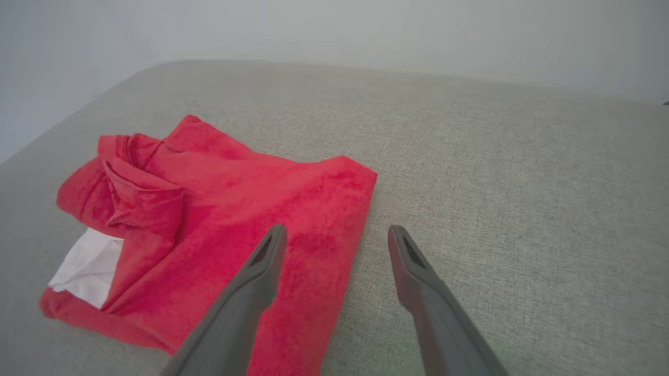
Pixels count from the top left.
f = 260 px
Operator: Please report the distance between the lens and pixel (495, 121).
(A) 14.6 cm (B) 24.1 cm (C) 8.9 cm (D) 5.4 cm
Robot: B
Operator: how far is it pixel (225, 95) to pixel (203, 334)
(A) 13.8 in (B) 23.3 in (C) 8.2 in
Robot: A
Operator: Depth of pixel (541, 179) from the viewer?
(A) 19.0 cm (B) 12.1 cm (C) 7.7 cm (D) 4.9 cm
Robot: A
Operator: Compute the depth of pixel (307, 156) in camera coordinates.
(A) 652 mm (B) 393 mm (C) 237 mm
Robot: C
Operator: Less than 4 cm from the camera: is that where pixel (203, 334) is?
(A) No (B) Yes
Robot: A
